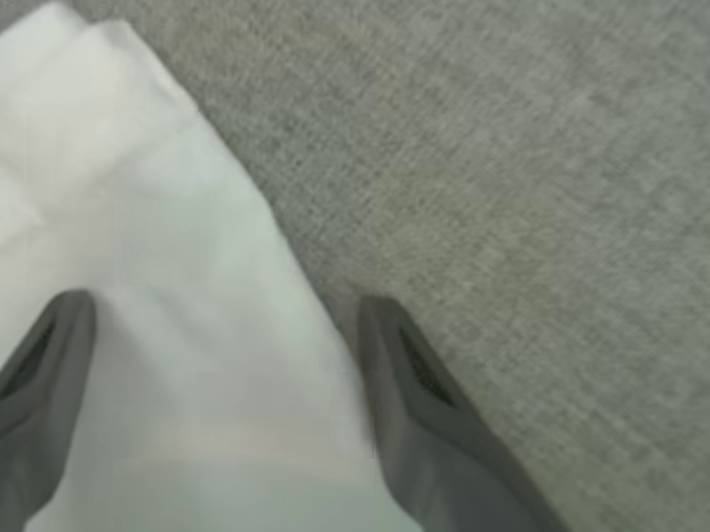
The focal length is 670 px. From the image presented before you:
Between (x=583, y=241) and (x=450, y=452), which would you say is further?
(x=583, y=241)

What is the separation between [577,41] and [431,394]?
2.08 inches

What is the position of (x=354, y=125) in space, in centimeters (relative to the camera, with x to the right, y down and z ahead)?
(0.0, -2.0, 9.8)

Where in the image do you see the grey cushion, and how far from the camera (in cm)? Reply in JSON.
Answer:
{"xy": [688, 106], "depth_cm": 10.2}

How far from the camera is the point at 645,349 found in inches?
4.13

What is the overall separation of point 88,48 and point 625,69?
7.6 cm

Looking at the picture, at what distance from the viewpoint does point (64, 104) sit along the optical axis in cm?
9.1

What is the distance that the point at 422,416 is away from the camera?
0.09 meters

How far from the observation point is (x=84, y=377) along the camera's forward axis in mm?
91

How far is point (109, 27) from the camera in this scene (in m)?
0.09

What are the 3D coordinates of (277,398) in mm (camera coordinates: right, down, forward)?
(-11, 20, 99)

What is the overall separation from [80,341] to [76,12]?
49mm

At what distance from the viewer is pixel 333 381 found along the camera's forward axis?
0.324 feet

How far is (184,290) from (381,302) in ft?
0.09

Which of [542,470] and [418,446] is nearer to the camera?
[418,446]

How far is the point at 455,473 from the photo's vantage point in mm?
79

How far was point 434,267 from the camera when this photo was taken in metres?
0.10
